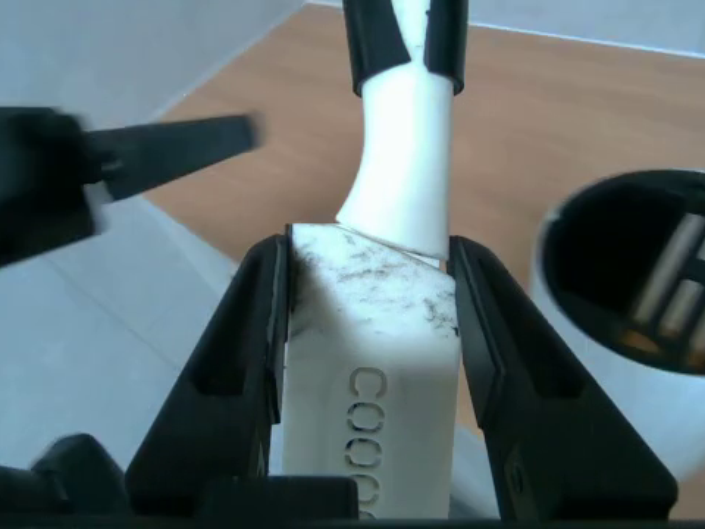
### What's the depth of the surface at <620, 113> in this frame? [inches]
26.0

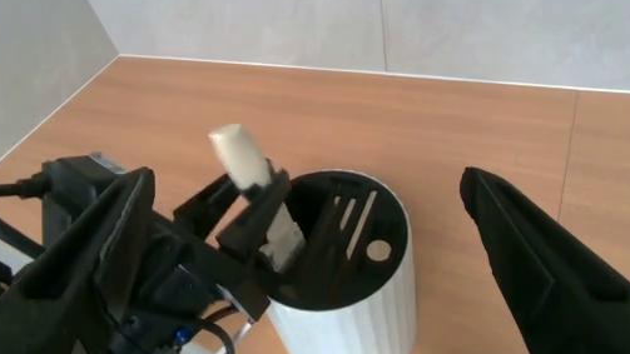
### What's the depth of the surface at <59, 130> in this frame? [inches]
37.5

